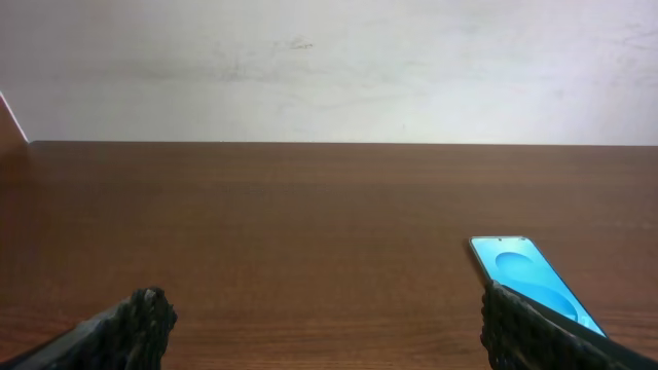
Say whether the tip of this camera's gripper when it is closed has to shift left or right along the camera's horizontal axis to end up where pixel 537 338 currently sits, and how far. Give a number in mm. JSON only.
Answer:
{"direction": "right", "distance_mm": 46}

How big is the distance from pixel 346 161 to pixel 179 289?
0.323 metres

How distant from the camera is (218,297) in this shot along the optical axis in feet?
1.010

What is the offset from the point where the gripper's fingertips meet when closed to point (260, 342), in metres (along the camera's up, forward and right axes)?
(-0.094, 0.174, -0.055)

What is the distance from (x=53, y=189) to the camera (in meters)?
0.470

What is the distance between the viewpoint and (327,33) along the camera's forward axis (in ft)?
1.726

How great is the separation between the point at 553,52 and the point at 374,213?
41.7 centimetres

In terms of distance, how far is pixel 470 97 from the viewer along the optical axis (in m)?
0.578

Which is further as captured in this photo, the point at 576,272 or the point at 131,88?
the point at 131,88

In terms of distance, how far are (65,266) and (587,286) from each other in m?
0.525

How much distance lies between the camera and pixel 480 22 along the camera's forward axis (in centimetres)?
51.9

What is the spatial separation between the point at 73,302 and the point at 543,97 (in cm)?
71.6

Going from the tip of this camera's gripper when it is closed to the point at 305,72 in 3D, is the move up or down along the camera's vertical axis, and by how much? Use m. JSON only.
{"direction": "up", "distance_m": 0.222}

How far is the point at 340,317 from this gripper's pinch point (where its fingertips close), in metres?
0.213

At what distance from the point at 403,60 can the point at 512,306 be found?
527mm

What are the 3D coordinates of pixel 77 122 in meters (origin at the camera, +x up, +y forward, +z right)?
(0.113, 0.599, -0.457)

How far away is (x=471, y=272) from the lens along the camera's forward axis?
1.114 ft

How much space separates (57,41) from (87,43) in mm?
49

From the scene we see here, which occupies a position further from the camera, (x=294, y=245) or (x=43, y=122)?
(x=43, y=122)

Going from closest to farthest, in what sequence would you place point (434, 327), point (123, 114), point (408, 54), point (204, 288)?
point (434, 327)
point (204, 288)
point (408, 54)
point (123, 114)

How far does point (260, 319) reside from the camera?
0.947 ft

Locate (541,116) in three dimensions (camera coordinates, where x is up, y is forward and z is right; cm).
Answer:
(12.4, 59.6, 38.0)

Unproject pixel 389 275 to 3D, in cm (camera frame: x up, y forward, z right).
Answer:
(-9.1, 33.4, 5.9)

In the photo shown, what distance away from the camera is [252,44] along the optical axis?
53.3 cm

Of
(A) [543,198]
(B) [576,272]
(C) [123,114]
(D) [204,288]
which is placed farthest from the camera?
(C) [123,114]

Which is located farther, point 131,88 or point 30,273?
point 131,88

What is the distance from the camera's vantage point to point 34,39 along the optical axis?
0.529m
